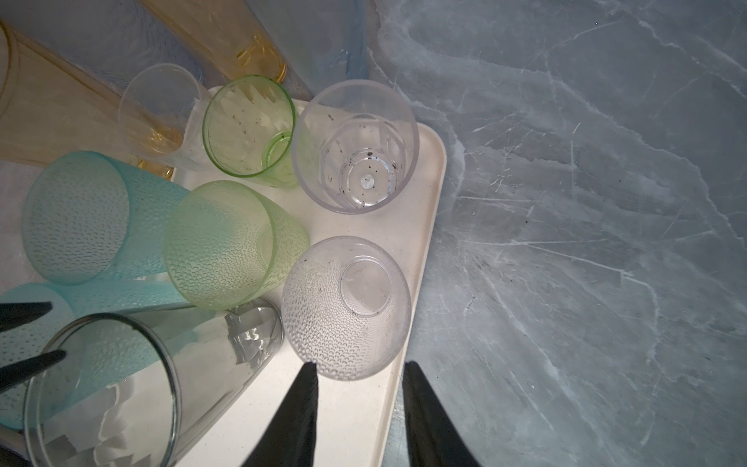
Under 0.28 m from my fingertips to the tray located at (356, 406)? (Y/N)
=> Y.
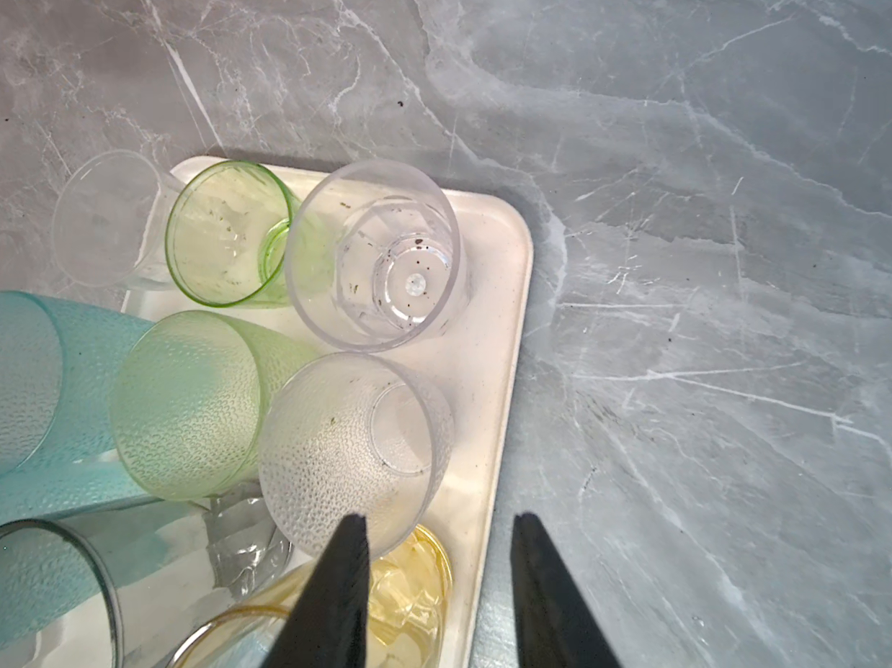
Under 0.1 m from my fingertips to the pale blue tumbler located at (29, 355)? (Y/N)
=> N.
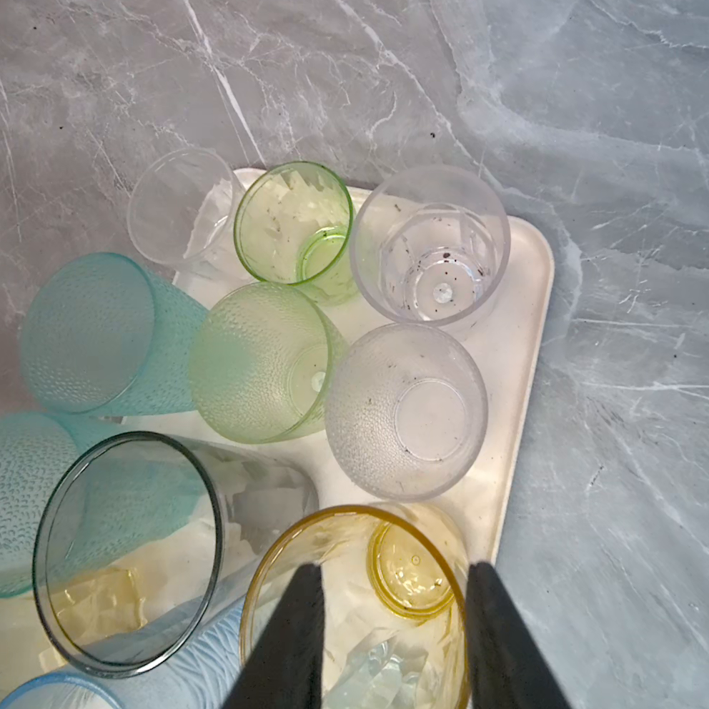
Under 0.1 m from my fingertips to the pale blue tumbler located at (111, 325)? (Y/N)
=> N.
